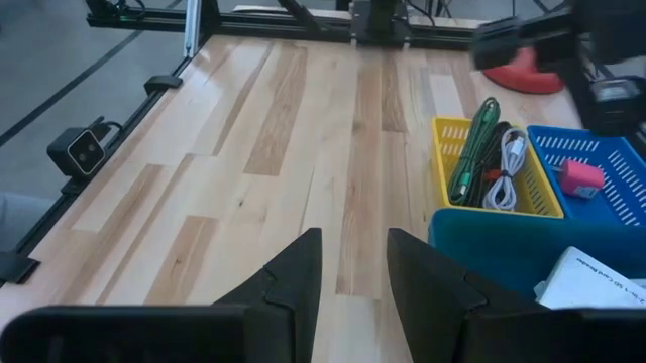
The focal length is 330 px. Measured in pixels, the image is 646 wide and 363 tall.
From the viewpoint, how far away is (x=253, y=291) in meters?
0.064

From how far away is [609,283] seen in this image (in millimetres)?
288

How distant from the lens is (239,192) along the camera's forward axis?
398 mm

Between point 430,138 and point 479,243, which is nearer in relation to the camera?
point 479,243

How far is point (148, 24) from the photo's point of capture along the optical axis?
70.5 cm

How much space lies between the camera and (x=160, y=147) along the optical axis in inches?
17.70

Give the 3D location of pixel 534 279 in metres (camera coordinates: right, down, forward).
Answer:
(0.208, 0.095, 0.323)

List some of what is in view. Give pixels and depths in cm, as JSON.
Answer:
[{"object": "small red-pink block", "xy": [580, 178], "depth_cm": 38.4}, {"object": "blue basket", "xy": [605, 151], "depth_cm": 40.4}]

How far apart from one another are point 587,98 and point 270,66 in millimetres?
498

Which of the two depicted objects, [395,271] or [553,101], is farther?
[553,101]

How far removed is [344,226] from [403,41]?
0.466 meters

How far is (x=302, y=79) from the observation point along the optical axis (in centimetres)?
58.5

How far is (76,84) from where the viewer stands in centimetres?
210.5

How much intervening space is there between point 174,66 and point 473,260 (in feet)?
2.399

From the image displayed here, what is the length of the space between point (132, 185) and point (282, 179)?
18.3 cm

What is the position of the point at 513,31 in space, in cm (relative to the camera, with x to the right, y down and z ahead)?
(13.5, -10.9, 23.3)

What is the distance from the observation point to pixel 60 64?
7.492ft

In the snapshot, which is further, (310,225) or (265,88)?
(265,88)
